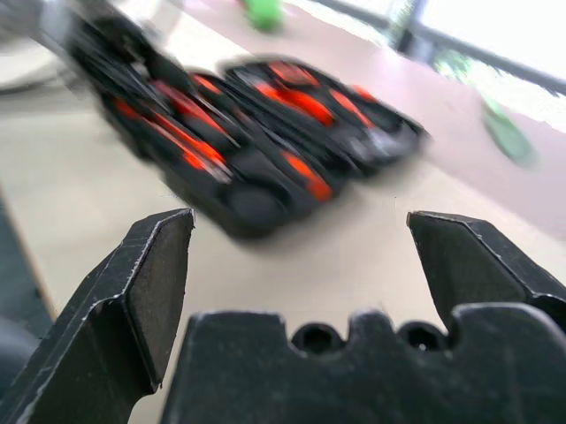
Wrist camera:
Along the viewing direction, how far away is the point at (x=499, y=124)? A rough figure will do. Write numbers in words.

Twenty-one inches

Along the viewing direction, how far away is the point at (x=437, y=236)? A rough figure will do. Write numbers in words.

Three inches

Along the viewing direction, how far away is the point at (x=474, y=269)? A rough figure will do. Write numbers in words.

Three inches

